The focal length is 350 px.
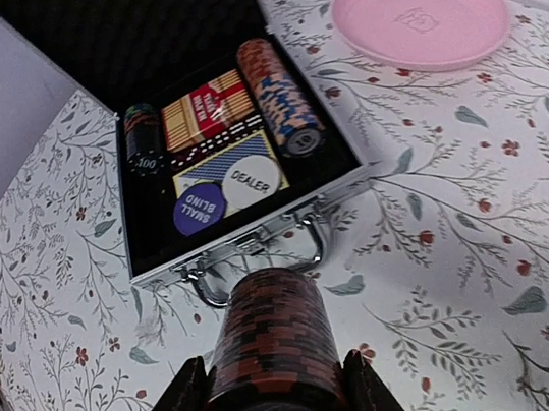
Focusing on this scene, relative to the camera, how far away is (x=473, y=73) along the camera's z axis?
0.277m

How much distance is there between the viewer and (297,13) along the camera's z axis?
1.294ft

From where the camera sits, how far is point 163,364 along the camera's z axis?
0.251 meters

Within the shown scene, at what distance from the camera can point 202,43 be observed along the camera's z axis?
335 millimetres

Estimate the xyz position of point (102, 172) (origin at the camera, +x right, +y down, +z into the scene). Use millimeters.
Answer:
(-204, -38, 377)

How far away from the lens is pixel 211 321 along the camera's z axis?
0.256 metres

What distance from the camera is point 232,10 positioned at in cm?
31.0

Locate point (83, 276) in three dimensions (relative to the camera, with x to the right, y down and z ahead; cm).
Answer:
(-19.8, 7.4, 31.8)

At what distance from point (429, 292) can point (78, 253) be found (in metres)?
0.338

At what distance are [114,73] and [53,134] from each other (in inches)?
9.19

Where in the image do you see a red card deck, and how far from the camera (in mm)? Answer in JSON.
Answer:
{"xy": [207, 109], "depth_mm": 323}

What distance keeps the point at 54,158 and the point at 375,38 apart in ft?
1.491

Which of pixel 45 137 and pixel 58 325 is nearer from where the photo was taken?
pixel 58 325

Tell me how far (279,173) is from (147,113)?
0.169 m

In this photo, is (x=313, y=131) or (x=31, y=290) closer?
(x=313, y=131)

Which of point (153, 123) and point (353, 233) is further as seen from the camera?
point (153, 123)

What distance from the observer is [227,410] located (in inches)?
2.72

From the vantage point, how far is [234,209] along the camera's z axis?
26.1cm

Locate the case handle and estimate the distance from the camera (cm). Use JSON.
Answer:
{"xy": [317, 242], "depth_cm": 24.7}
